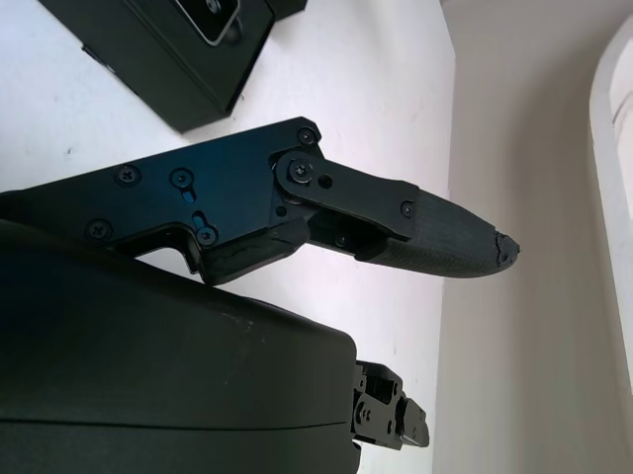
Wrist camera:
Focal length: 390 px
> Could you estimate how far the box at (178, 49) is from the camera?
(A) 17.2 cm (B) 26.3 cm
A
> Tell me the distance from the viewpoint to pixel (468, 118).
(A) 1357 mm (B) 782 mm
B
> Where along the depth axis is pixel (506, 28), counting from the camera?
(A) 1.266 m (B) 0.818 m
B
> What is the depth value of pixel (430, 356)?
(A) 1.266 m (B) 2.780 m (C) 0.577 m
C
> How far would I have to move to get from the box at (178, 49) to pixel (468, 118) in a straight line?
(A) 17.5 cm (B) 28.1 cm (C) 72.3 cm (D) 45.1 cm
C
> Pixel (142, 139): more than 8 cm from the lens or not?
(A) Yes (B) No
A
